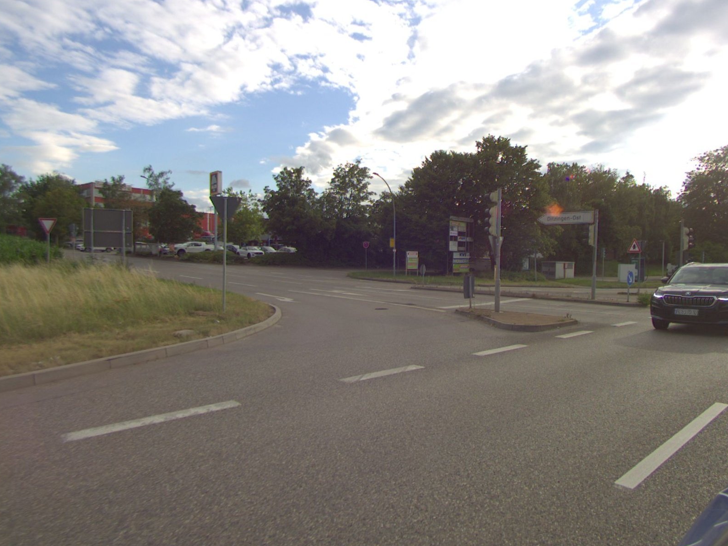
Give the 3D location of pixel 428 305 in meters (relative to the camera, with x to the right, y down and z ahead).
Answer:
(2.46, 1.18, 17.35)

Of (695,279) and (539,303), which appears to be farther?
(539,303)

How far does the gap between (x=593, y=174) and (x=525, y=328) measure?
2795 inches

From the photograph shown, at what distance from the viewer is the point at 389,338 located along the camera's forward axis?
9540 mm

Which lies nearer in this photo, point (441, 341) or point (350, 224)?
point (441, 341)

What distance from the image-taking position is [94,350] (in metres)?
7.03

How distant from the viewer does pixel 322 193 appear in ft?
178

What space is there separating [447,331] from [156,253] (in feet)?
160

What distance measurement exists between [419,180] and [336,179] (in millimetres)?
17421

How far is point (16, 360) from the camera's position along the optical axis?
20.4 feet

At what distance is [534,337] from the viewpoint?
9843 mm

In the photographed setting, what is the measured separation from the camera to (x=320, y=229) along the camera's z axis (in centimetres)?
5049

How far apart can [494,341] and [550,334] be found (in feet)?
5.90

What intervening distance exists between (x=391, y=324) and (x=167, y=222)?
4408 centimetres

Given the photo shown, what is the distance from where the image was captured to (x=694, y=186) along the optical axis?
190 feet

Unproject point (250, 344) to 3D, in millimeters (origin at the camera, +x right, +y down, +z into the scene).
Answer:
(-2220, 1339, 8907)

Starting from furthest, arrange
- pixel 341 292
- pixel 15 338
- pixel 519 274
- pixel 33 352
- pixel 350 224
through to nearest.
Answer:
pixel 350 224, pixel 519 274, pixel 341 292, pixel 15 338, pixel 33 352

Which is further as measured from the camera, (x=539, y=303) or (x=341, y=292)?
(x=341, y=292)

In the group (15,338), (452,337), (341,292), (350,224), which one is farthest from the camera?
(350,224)

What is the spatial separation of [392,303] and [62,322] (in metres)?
11.6

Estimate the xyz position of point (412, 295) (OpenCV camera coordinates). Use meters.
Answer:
(2.35, 1.04, 21.77)

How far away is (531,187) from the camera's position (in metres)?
42.0

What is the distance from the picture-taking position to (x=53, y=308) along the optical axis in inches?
364
